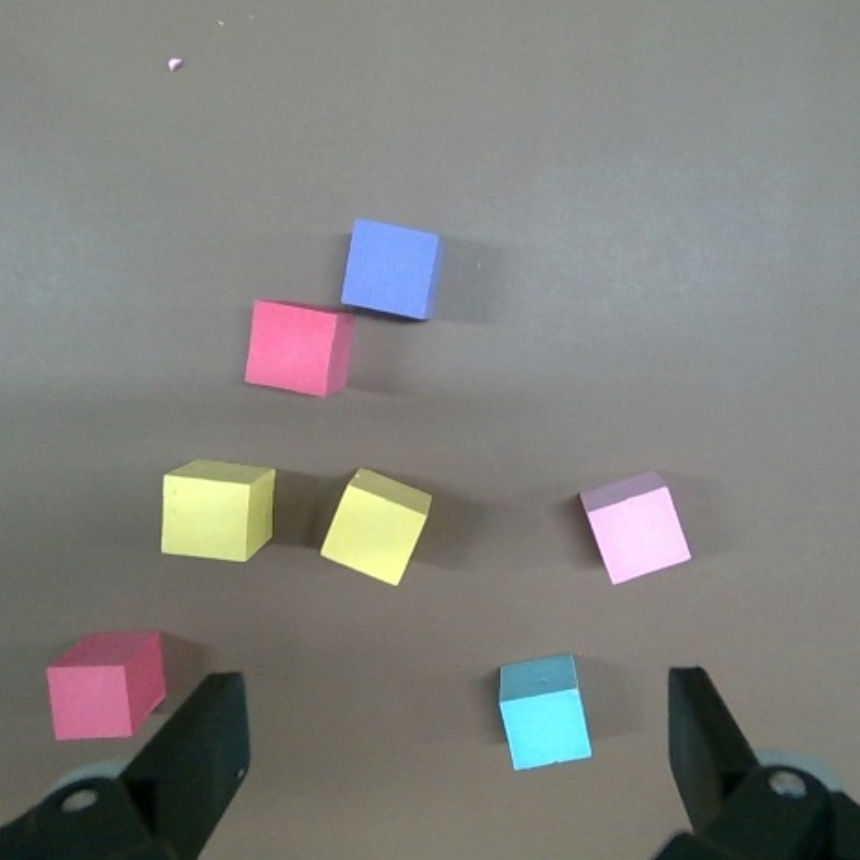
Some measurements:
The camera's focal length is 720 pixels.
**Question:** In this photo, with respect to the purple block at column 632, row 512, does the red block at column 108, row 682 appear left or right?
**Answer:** left

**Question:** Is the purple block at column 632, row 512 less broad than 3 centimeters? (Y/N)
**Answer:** N

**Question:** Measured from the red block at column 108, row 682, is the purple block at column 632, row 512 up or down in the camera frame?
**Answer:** up

